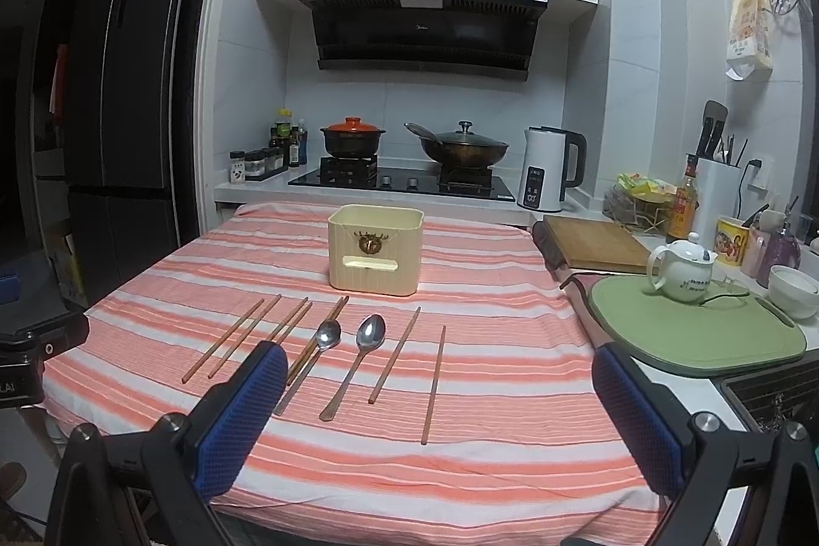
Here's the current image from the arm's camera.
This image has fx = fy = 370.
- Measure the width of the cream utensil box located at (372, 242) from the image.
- 6.3 inches
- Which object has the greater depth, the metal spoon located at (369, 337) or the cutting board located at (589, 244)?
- the cutting board
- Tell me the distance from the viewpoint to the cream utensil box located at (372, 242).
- 24.0 inches
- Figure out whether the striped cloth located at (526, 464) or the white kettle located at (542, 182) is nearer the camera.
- the striped cloth
